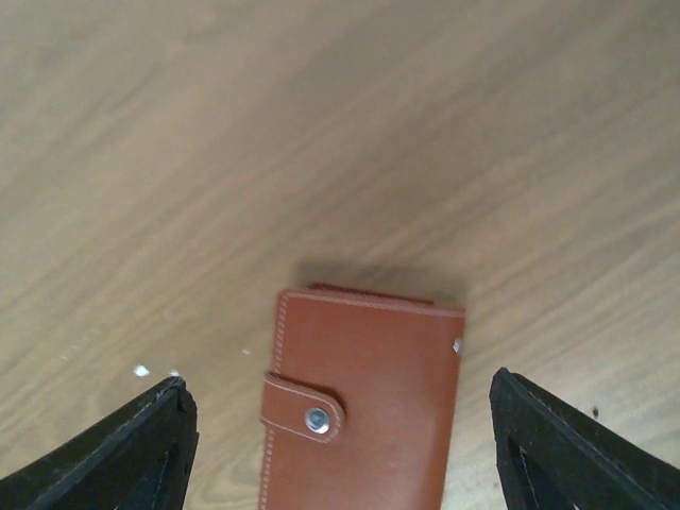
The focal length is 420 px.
**How far ahead along the tool axis is the reddish-brown card holder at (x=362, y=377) from the TCP in millimetres?**
60 mm

**how much do we shift the wrist sideways to center the fingers on the reddish-brown card holder
Give it in millimetres.**
Right 8 mm

